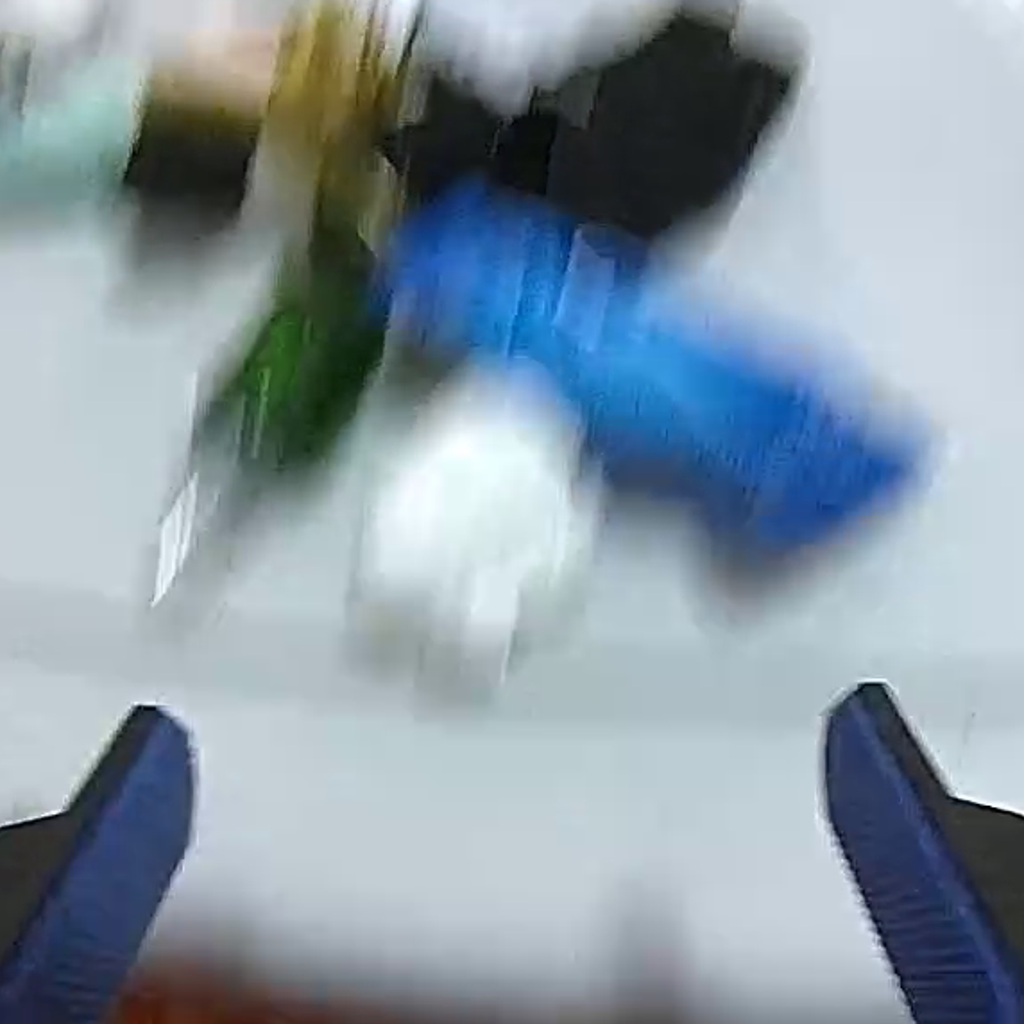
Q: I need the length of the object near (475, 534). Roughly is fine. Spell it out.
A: seven centimetres
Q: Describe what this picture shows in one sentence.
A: A motion-blurred view past two dark blue gripper fingers shows a jumble of blue, white, green, black and yellowish objects on a pale surface.
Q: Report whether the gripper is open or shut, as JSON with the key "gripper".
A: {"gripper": "open"}
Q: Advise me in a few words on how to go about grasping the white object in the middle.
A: Wait for a sharp view, then grip gently.
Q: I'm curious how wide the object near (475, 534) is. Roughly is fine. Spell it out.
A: five centimetres
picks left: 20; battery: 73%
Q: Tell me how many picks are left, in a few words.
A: 20 picks
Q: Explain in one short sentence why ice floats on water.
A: Ice floats because it is less dense than liquid water.
